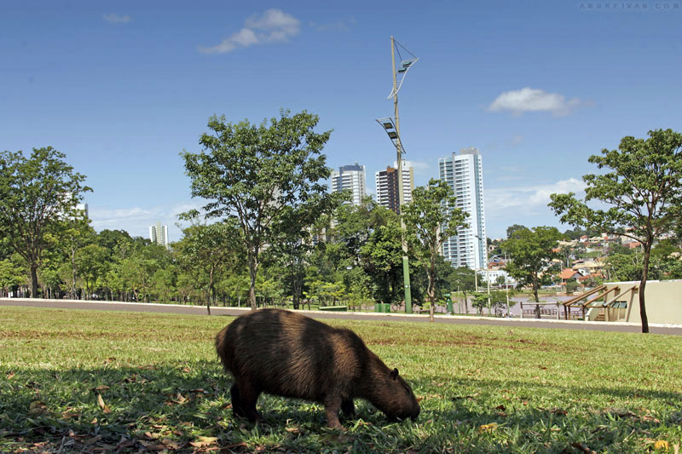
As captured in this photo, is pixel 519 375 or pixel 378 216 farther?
pixel 378 216

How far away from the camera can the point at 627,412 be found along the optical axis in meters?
4.88

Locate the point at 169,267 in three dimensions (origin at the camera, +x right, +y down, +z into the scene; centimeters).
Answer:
(-1664, 388, 4944)

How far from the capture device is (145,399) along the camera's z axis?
468 centimetres

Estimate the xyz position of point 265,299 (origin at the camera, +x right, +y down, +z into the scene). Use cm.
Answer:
(-698, 671, 4725)

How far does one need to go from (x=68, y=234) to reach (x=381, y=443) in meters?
40.7

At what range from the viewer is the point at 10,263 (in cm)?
5309

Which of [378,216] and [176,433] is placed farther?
[378,216]

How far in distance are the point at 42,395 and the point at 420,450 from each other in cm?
330

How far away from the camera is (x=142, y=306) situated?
3278cm

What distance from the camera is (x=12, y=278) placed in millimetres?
53719

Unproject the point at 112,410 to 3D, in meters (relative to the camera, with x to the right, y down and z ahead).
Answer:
(-1.93, 1.55, 4.30)

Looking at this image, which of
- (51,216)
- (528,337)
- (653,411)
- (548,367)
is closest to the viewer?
(653,411)

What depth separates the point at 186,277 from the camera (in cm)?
4406

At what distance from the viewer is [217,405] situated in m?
4.67

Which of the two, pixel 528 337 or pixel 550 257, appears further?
pixel 550 257

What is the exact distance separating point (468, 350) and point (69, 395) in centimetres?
876

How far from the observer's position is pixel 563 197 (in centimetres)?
2050

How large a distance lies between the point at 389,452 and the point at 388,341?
934cm

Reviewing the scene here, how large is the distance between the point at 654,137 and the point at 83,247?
149ft

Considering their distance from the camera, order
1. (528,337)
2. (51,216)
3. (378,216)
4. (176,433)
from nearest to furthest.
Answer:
(176,433)
(528,337)
(51,216)
(378,216)

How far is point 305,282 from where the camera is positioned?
149ft

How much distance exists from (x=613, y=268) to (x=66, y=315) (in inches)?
2307
